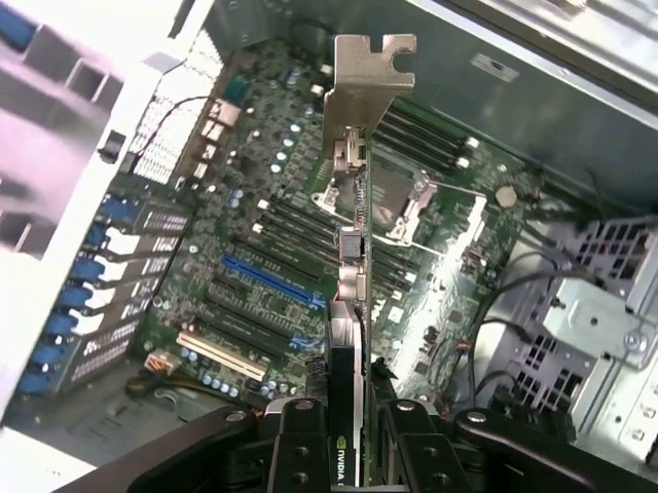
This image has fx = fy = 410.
1. How much farther into the scene does the processor socket located at (401,205) lie than the gpu located at (353,308)? Round it. Reply in plain English.
by 23 cm
2. Distance from camera to the point at (38,241): does it exceed 20 cm? (yes/no)
yes
3. Is the distance from the camera to the point at (151,121) greater than the distance to the point at (190,186)? (yes/no)
no
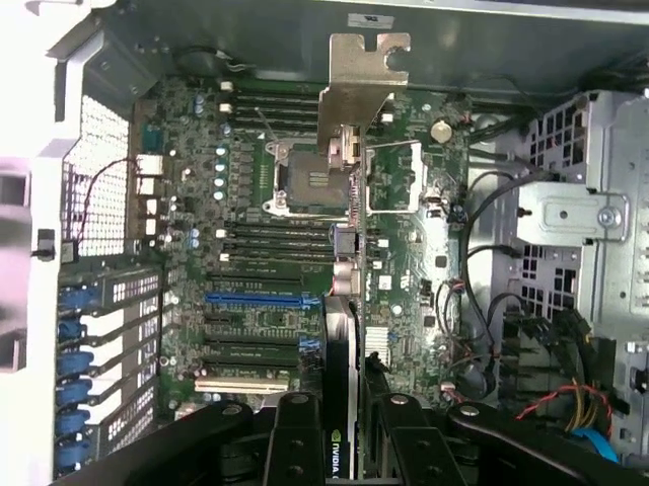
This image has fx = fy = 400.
4. How much farther into the scene does the CPU socket located at (305,182) lie than the gpu located at (342,354)? Round it. Reply in plain English.
by 24 cm
5. Distance from camera to the motherboard located at (406,274): does it exceed 20 cm? (yes/no)
yes
6. Is the distance from the camera to the point at (645,358) greater than the distance to the point at (425,122)? (yes/no)
no
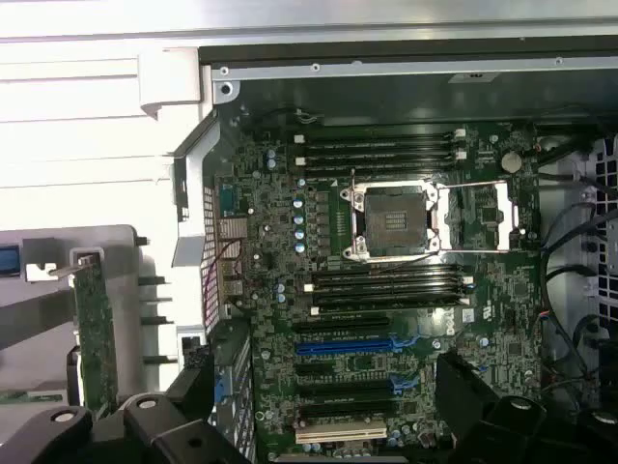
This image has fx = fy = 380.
7. How much farther into the scene does the point at (583,28) lie than the gpu located at (96,333)? Round it. Reply in plain English.
by 6 cm
8. Distance from camera to the point at (282,397): does it exceed 20 cm? (yes/no)
yes
